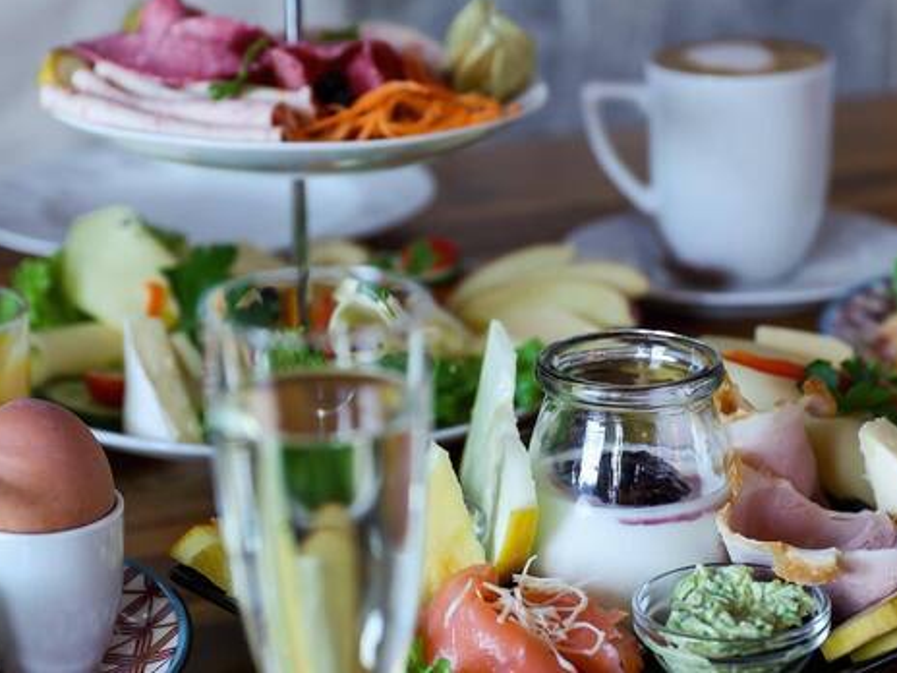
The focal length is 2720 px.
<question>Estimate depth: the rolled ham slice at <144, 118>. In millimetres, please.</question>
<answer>1006 mm</answer>
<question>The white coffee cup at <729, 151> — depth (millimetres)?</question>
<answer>1199 mm</answer>
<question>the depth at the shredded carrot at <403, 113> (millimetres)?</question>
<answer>1019 mm</answer>
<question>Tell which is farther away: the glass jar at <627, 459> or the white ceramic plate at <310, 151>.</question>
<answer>The white ceramic plate</answer>
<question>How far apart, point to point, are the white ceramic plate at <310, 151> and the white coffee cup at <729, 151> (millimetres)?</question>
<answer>275 mm</answer>
